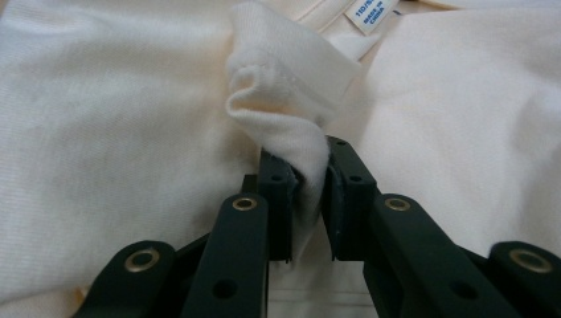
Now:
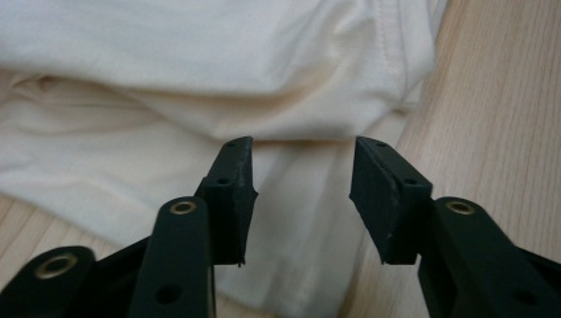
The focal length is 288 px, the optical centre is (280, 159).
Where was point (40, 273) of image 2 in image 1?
on the gripper
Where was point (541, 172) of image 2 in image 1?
out of view
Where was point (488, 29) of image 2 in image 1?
out of view
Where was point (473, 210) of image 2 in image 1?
on the gripper
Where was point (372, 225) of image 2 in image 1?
on the gripper
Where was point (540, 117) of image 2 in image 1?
out of view
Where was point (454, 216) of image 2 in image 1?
on the gripper
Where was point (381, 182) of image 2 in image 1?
on the gripper
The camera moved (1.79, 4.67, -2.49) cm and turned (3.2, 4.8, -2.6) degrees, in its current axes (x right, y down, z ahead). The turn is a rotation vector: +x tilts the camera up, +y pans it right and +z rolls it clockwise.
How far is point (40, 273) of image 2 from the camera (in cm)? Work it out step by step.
Same point in image 1: it moves with the camera, so can't triangulate
Depth ≈ 5.5 cm
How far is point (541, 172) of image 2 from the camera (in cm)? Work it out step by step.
Same point in image 1: out of view, so can't triangulate
Depth ≈ 11.9 cm
